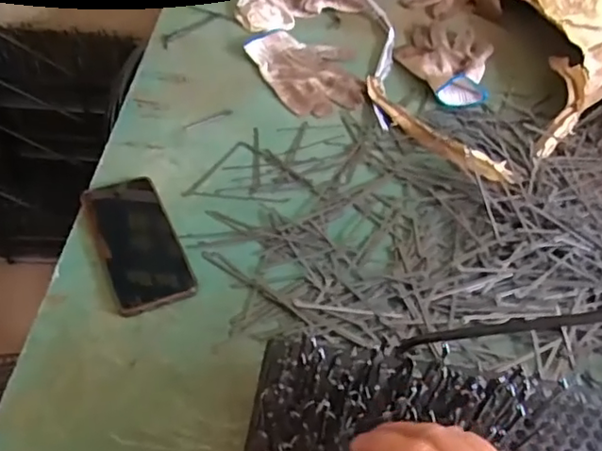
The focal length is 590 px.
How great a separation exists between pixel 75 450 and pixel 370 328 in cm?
26.6

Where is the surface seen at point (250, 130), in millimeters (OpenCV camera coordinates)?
(-63, -118, 734)

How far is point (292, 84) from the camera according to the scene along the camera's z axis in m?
0.793

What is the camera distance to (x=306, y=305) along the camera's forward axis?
1.823 ft

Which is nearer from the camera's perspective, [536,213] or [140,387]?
[140,387]

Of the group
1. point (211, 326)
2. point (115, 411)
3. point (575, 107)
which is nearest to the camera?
point (115, 411)

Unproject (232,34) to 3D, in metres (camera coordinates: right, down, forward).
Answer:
(-0.100, -0.279, 0.863)

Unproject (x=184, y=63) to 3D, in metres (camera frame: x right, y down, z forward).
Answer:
(-0.160, -0.223, 0.813)

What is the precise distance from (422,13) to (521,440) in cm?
71.6

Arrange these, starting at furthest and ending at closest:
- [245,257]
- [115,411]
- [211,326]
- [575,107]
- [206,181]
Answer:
[575,107], [206,181], [245,257], [211,326], [115,411]

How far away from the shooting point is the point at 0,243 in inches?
48.65

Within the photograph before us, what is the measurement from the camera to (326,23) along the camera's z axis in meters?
0.906

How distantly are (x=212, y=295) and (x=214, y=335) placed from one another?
4.5 centimetres

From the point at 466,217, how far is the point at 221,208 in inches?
10.66

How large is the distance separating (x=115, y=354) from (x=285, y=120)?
36.8cm

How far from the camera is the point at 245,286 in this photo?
1.879ft

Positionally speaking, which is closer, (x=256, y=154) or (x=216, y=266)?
(x=216, y=266)

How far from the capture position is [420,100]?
795 millimetres

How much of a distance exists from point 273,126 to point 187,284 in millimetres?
258

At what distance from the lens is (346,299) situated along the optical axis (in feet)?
1.849

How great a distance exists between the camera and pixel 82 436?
1.539 feet

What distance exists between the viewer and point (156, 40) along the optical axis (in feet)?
2.766
